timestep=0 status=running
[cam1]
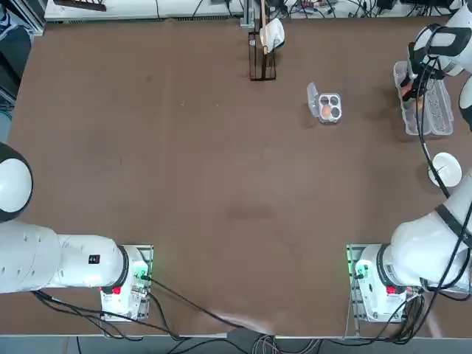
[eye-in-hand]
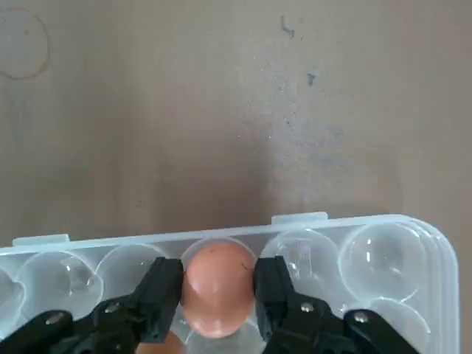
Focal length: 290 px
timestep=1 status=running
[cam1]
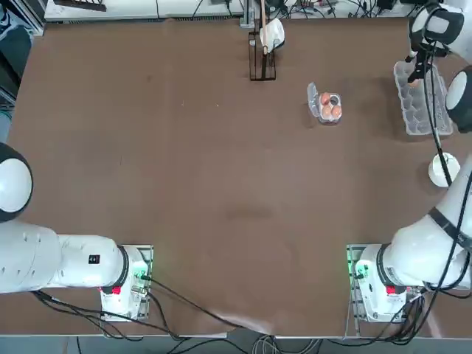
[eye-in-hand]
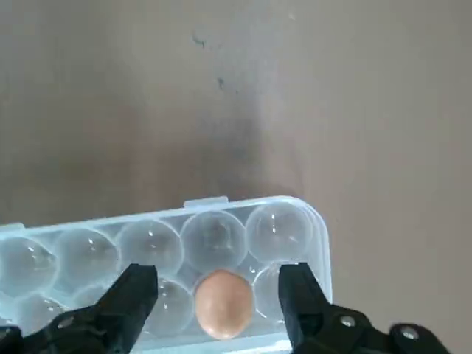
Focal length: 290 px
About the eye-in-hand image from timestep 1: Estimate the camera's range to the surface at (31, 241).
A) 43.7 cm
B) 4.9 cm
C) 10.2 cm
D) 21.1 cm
D)
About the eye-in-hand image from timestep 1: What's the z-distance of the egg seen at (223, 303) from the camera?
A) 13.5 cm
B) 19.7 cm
B)
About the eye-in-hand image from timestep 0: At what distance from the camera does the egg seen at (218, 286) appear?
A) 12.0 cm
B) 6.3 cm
A)
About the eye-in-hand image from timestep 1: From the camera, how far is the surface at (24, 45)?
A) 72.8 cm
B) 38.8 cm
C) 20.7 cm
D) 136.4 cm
C)
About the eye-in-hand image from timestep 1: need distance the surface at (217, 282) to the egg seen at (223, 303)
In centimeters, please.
1.5 cm
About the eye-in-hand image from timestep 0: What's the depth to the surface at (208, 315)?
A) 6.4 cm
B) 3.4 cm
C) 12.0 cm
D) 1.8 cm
C)
